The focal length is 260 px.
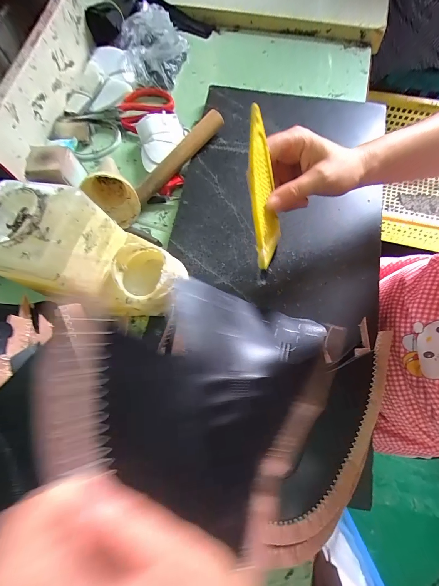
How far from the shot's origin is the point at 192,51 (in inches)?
20.47

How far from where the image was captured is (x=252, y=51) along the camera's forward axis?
1.802 feet

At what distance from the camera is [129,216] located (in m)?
0.41

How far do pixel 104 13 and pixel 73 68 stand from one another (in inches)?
4.22

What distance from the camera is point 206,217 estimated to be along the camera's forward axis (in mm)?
401

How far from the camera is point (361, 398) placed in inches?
10.47

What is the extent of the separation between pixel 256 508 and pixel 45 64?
26.16 inches

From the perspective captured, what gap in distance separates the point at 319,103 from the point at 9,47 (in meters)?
1.60

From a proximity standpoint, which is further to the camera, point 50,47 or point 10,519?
point 50,47

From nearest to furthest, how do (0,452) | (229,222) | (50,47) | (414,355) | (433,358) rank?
(0,452), (433,358), (414,355), (229,222), (50,47)

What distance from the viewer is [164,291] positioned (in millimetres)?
320

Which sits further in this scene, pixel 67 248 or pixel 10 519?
pixel 67 248

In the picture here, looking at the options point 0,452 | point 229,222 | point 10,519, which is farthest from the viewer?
point 229,222

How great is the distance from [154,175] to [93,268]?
18.1cm

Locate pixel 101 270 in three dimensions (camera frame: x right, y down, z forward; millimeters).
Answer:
(-135, -22, 336)

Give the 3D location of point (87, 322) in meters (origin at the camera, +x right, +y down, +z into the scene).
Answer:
(-0.110, 0.029, 0.241)

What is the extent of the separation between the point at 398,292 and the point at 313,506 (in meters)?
0.29

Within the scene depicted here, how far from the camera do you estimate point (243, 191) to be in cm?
41.2

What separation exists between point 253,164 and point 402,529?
1.28m

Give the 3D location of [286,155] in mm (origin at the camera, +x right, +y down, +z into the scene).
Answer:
(67, -125, 256)

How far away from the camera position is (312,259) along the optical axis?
0.36 metres

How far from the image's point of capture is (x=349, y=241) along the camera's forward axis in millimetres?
369

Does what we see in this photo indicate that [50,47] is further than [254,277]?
Yes
